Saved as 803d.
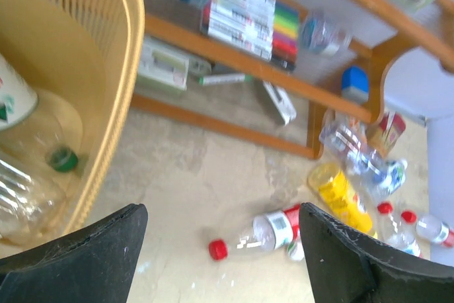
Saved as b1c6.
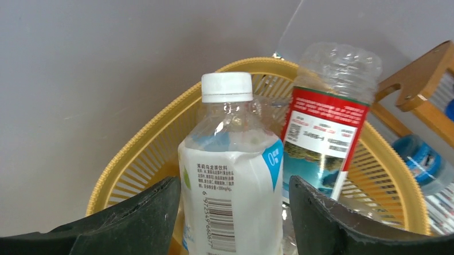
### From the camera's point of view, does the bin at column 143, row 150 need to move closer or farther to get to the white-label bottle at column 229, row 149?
closer

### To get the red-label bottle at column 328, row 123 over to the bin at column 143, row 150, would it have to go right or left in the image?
left

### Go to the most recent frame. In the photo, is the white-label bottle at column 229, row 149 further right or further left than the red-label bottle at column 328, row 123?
left

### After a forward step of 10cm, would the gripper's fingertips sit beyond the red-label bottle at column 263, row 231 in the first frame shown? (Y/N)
N

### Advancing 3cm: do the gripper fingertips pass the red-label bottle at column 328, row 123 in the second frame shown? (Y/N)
N

